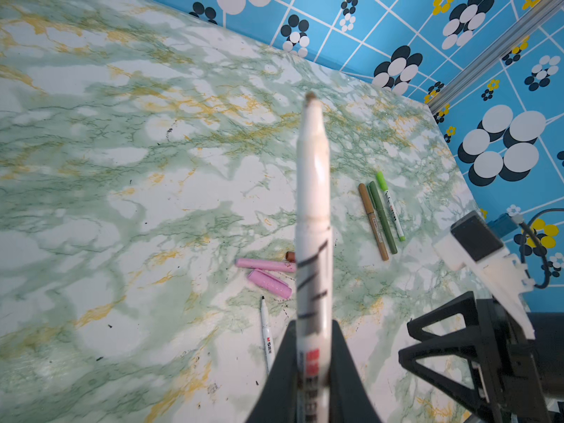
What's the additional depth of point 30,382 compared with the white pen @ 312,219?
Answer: About 6.2 inches.
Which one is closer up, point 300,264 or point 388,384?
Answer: Point 300,264.
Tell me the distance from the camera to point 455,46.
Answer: About 23.5 inches.
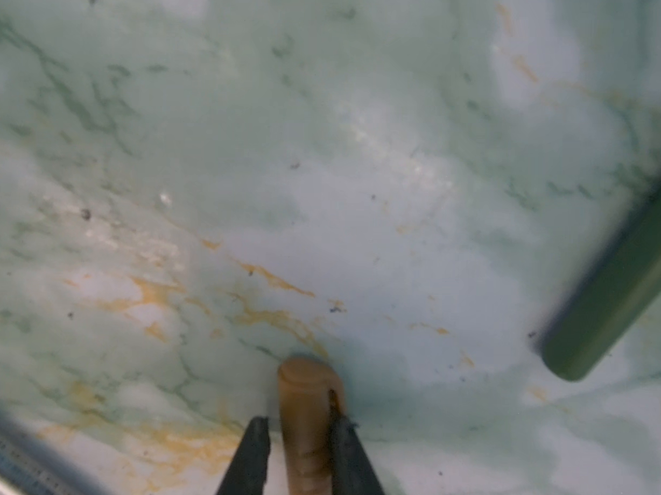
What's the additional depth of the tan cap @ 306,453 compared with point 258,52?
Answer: About 1.1 inches.
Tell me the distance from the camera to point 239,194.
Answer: About 3.0 inches.
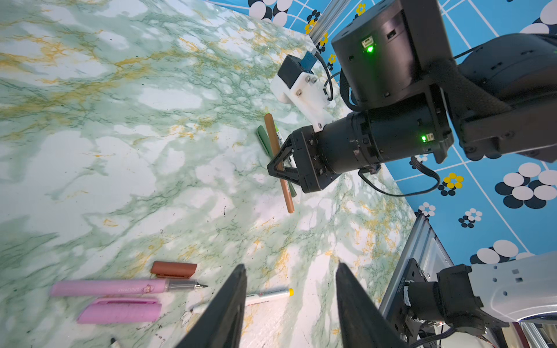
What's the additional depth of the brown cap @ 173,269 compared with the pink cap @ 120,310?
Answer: About 1.3 inches.
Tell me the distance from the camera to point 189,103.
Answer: About 12.1 inches.
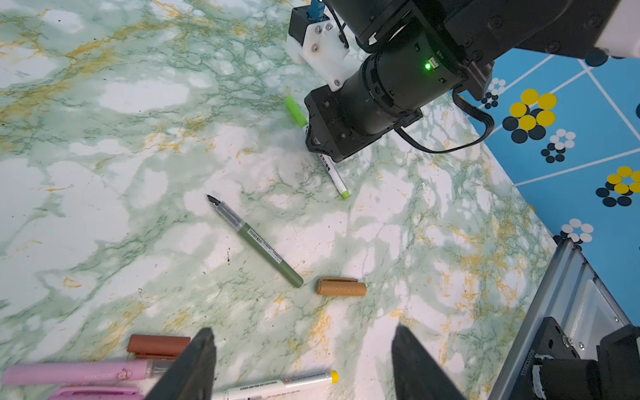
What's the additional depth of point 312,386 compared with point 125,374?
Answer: About 2.6 inches.
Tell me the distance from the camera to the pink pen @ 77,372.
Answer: About 7.8 inches.
